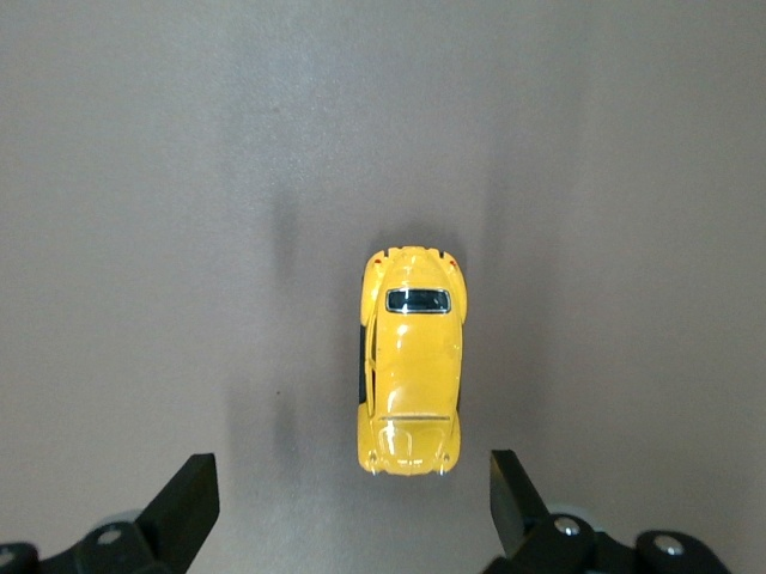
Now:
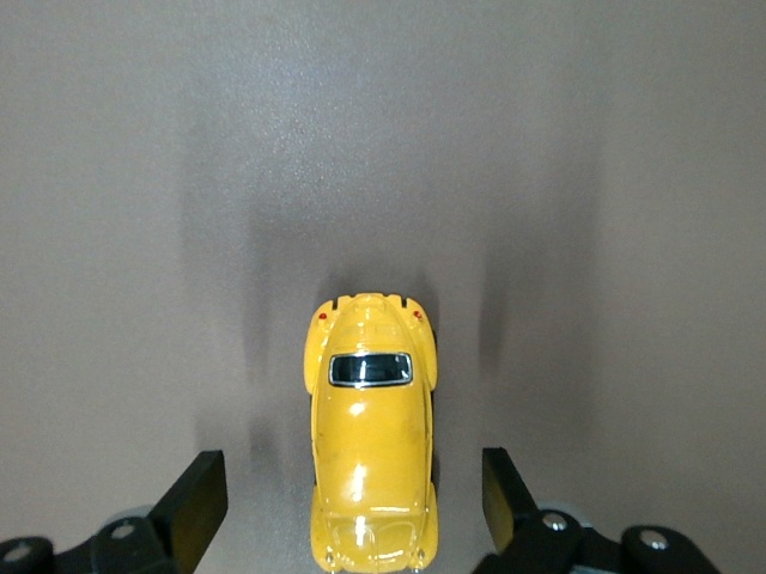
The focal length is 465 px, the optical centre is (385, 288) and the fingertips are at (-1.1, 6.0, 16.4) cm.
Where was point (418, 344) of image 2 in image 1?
[453, 286]
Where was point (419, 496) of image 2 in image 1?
[450, 403]
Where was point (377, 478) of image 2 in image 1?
[418, 387]
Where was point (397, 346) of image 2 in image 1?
[438, 284]
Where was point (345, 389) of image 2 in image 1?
[398, 314]
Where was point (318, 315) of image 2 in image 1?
[374, 260]
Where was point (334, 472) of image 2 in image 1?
[384, 381]
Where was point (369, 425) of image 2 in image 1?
[415, 343]
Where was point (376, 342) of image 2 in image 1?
[421, 281]
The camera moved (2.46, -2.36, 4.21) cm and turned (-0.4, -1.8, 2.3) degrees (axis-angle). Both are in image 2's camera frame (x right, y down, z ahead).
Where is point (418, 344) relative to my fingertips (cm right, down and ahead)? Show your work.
In image 1: (453, 286)
Lens distortion: small
With the camera's turn undone = (453, 286) rotated by (0.4, 1.8, -2.3) degrees = (468, 280)
Disparity in y = 280 - 344 = -64 px
Pixels from centre = 280 - 288 = -8 px
Depth = (focal length * move down - pixels from centre * move ahead) / disparity = (465 * (-2.36) - (-8) * 4.21) / (-64) = (-1097.4 - (-33.68)) / (-64) = -1063.72 / (-64) = 16.6 cm
Right of the camera = (x - centre x) * depth / focal length = (418 - 385) * 16.6 / 465 = 1.2 cm
Down from the camera = (y - centre y) * depth / focal length = (344 - 288) * 16.6 / 465 = 2.0 cm
From the fingertips = (right, down, depth) - fingertips = (1.2, 2.0, 16.6) - (-1.1, 6.0, 16.4) = (2.3, -4.0, 0.2) cm
Between the fingers? no
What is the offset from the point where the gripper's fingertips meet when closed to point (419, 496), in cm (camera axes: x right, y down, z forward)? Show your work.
In image 1: (450, 403)
Lens distortion: small
With the camera's turn undone = (450, 403) rotated by (0.4, 1.8, -2.3) degrees = (469, 397)
Disparity in y = 397 - 496 = -99 px
Pixels from centre = 397 - 288 = 109 px
Depth = (focal length * move down - pixels from centre * move ahead) / disparity = (465 * (-2.36) - 109 * 4.21) / (-99) = (-1097.4 - 458.89) / (-99) = -1556.29 / (-99) = 15.7 cm
Right of the camera = (x - centre x) * depth / focal length = (419 - 385) * 15.7 / 465 = 1.1 cm
Down from the camera = (y - centre y) * depth / focal length = (496 - 288) * 15.7 / 465 = 7.0 cm
From the fingertips = (right, down, depth) - fingertips = (1.1, 7.0, 15.7) - (-1.1, 6.0, 16.4) = (2.2, 1.0, -0.7) cm
Between the fingers? maybe
